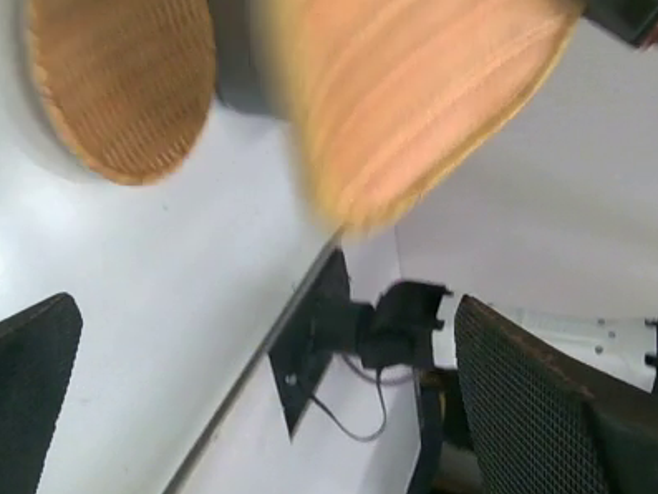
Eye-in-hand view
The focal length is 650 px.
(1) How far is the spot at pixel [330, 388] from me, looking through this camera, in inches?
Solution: 31.6 inches
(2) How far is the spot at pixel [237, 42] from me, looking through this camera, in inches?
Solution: 19.2 inches
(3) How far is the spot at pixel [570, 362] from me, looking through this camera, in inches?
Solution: 4.1 inches
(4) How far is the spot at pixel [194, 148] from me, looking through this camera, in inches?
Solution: 20.0 inches
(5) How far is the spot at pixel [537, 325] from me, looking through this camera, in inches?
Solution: 24.4 inches
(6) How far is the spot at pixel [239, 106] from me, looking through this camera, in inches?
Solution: 20.9 inches
